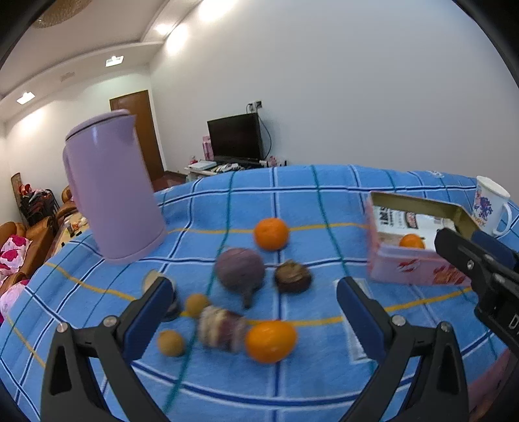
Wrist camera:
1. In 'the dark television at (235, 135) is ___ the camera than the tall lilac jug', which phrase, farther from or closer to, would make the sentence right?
Farther from
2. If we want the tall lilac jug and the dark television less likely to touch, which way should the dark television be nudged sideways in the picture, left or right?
Right
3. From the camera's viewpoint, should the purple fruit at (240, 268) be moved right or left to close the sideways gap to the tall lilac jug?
Left
